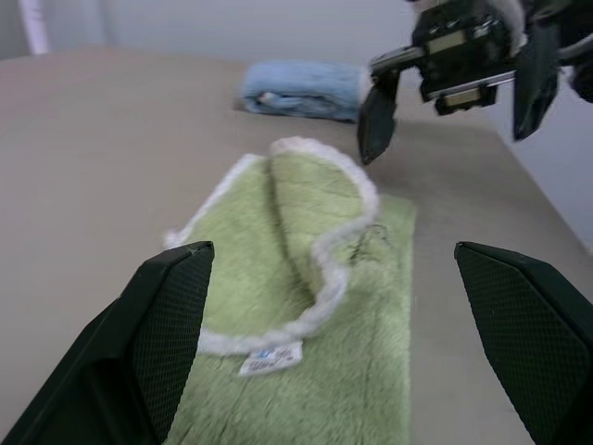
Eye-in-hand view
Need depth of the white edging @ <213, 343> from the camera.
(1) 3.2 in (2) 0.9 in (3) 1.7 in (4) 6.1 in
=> (4)
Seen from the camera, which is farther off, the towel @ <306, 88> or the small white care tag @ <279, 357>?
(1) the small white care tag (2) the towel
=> (2)
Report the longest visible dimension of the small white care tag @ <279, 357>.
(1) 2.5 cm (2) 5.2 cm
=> (1)
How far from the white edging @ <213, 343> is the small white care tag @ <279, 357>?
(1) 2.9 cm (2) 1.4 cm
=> (1)
